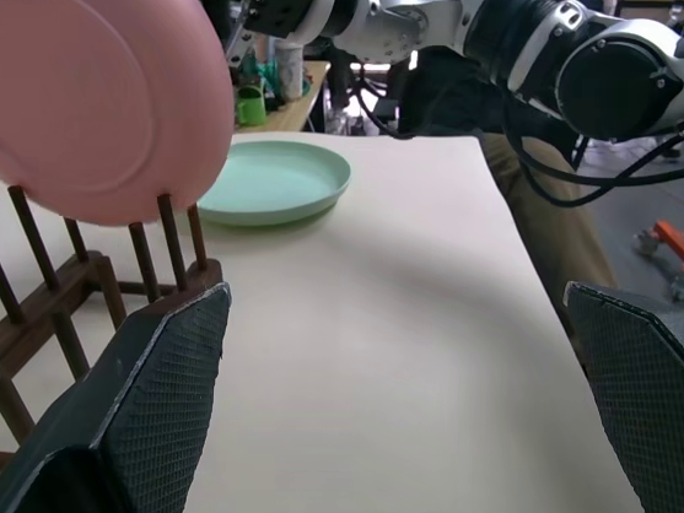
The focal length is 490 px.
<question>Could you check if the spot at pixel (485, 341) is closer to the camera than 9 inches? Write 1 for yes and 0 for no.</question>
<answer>0</answer>
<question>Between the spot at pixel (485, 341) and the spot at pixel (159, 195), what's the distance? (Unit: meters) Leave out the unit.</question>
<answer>0.229</answer>
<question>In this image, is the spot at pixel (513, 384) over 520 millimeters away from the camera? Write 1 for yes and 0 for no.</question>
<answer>0</answer>
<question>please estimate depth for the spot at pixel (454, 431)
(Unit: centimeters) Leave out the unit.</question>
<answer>26.9</answer>
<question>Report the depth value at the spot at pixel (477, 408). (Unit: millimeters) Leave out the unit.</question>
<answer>282</answer>
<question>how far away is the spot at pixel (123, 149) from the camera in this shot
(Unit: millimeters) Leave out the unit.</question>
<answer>269</answer>
